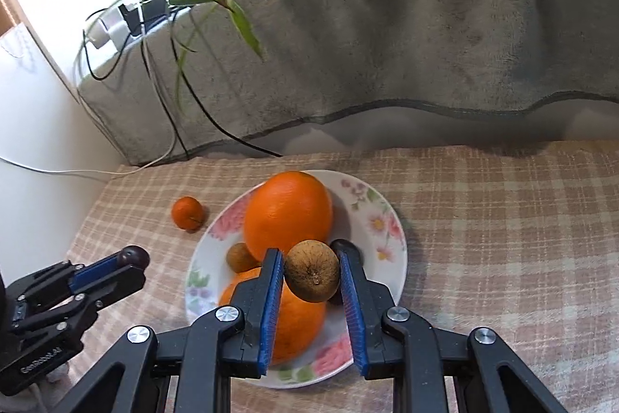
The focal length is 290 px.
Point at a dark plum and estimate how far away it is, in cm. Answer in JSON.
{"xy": [136, 255], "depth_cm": 17.5}
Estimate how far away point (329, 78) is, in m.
0.270
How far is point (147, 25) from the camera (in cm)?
28.3
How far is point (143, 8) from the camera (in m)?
0.290
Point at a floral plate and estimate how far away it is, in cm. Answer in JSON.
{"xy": [381, 212], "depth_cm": 20.8}
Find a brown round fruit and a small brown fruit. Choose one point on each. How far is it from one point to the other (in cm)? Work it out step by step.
Brown round fruit: pixel (312, 270), depth ≈ 12.2 cm
Small brown fruit: pixel (238, 257), depth ≈ 22.8 cm
Offset across the image ≈ 6.3 cm
Depth offset = 22.8 - 12.2 = 10.6 cm
Straight-line distance = sqrt(offset across the image^2 + depth offset^2) = sqrt(6.3^2 + 10.6^2) = 12.3 cm
